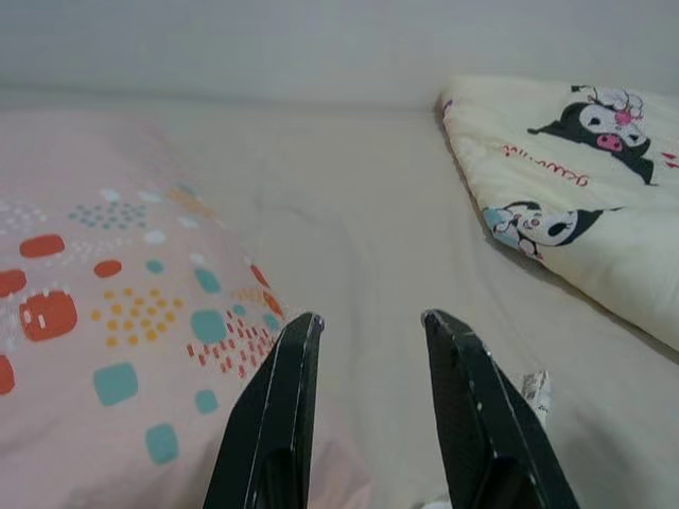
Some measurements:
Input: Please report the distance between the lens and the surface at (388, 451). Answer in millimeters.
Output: ~409 mm
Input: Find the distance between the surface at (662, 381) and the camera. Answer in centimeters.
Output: ~50.2 cm
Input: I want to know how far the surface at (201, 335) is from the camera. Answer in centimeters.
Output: ~31.4 cm
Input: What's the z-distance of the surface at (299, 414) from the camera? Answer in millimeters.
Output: ~74 mm
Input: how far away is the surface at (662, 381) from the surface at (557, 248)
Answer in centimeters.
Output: ~19.0 cm
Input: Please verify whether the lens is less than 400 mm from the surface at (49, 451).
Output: yes
